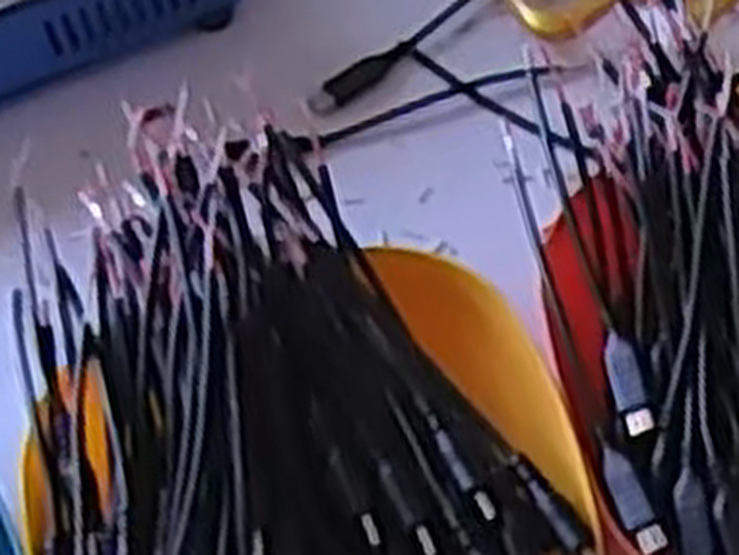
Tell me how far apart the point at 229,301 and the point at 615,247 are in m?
0.105

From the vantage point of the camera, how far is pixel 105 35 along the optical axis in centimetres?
50.1

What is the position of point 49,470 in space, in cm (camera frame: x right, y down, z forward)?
(-8.0, 4.8, 40.8)

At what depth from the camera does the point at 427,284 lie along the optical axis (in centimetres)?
42.4

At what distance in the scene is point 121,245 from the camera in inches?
16.92

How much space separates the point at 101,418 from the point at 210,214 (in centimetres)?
5.9

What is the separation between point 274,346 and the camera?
41.0 centimetres

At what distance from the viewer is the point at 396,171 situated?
1.571ft

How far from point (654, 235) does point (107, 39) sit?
7.62 inches

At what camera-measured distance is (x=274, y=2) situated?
52.0cm

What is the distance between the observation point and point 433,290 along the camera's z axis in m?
0.423

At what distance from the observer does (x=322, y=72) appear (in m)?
0.502

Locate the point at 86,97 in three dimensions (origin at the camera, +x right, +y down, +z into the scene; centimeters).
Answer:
(-9.0, -5.8, 51.3)

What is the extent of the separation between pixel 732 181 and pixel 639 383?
0.196 feet

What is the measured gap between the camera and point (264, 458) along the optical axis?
1.268ft

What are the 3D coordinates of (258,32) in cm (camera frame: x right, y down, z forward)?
(-3.6, -8.1, 51.7)

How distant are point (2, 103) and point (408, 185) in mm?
136
